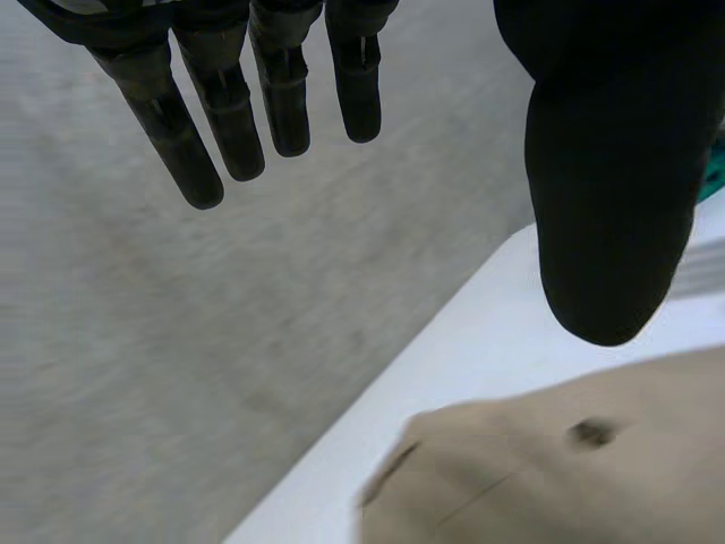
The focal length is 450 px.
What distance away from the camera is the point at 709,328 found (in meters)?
0.326

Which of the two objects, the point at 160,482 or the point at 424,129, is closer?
the point at 160,482

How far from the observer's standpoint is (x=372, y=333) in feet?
2.478

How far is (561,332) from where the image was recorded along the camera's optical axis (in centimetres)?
46.0

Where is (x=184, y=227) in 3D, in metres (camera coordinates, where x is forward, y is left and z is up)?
(0.654, 0.265, 0.072)

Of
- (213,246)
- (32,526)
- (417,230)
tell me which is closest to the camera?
(32,526)

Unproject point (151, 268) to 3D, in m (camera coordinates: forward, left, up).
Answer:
(0.621, 0.298, 0.011)

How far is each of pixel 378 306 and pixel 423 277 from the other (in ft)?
0.374

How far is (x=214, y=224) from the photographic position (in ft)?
2.214

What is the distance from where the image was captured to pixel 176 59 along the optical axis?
700 mm

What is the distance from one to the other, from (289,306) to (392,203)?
0.286 meters

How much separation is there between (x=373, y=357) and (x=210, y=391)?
0.867ft

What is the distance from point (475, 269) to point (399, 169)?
0.818 feet

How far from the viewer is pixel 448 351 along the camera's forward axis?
62.2cm

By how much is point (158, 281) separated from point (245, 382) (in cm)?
18.9

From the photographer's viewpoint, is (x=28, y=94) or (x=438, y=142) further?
(x=438, y=142)

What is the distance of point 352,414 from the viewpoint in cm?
67.2

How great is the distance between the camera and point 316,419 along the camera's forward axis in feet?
2.230

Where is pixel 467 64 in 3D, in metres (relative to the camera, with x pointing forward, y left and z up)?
(1.014, -0.238, 0.486)

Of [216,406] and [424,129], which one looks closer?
[216,406]

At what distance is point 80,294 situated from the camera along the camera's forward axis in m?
0.575

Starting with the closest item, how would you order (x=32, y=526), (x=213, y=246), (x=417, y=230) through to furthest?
(x=32, y=526)
(x=213, y=246)
(x=417, y=230)

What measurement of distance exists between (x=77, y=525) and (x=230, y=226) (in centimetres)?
42.8
